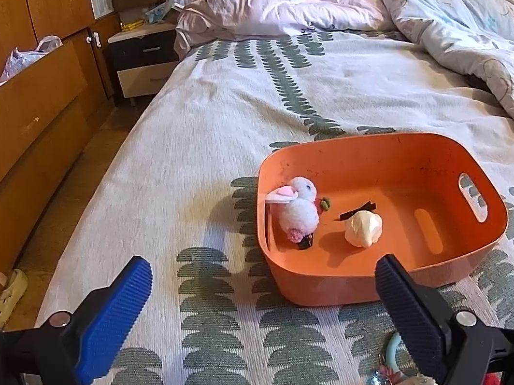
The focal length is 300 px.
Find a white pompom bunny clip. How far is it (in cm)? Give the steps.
Pixel: (300, 207)
Edges: (283, 184), (313, 233)
Apparent size = √((313 - 283)² + (233 - 184)²) = 57 px
Actual size ≈ 5.1 cm
Depth = focal length · actual size / apparent size = 300 · 5.1 / 57 = 26.8 cm
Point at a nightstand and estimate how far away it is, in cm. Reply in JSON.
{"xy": [143, 60], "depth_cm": 138.5}
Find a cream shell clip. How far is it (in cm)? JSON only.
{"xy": [362, 229], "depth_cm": 23.7}
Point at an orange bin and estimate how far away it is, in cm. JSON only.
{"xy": [493, 221], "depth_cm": 18.8}
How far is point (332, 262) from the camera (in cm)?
24.9
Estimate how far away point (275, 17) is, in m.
0.790
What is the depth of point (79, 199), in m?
0.997
